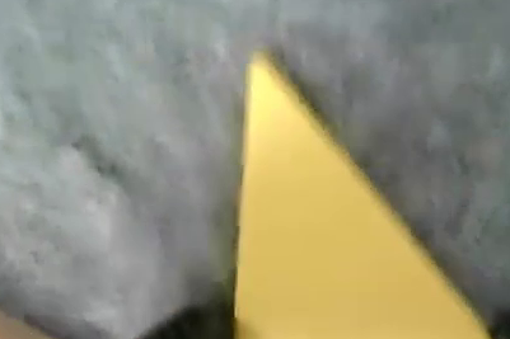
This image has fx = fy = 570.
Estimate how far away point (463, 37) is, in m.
0.09
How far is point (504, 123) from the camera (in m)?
0.10
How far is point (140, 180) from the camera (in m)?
0.10
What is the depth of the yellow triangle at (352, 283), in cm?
10.5
